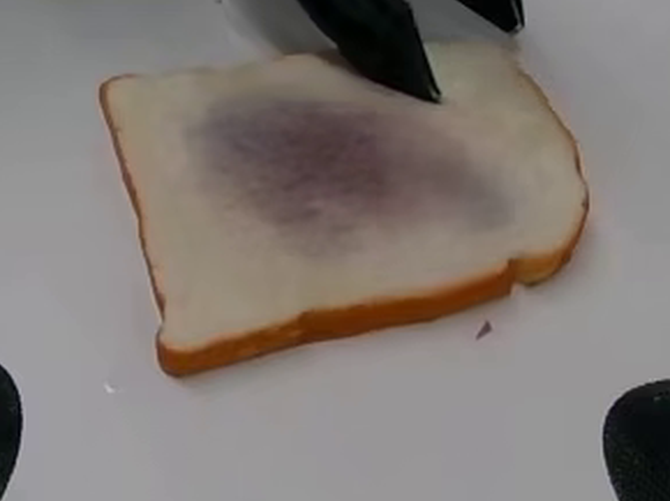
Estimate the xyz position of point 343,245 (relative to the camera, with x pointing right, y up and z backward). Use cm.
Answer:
(0.2, 0.1, -25.6)

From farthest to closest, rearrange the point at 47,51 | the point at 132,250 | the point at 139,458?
the point at 47,51 → the point at 132,250 → the point at 139,458

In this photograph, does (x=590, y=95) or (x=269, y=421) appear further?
(x=590, y=95)

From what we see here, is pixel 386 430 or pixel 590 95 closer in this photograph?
pixel 386 430

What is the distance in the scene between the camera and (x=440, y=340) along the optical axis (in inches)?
10.01

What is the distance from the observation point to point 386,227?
0.262 meters

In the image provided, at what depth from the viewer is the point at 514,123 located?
0.960 feet

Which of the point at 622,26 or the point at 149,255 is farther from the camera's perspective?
the point at 622,26

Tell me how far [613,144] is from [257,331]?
14.2cm

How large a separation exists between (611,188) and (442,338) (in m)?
0.082

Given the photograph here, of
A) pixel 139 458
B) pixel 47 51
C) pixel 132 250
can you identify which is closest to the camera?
pixel 139 458

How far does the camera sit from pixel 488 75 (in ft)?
1.003

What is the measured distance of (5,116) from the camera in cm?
29.2

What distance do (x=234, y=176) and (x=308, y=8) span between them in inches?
2.64

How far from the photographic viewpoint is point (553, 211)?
0.272 meters

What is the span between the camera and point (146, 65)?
1.025 ft

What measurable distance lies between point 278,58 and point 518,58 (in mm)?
86

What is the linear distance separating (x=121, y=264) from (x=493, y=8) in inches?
6.53

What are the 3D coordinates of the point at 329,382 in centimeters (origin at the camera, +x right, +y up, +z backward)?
(-0.2, -3.5, -24.2)

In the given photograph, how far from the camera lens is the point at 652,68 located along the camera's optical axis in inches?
13.23

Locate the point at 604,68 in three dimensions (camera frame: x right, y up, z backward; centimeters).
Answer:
(9.0, 6.1, -33.4)

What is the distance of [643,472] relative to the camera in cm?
9.8

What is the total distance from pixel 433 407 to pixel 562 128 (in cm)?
10.5
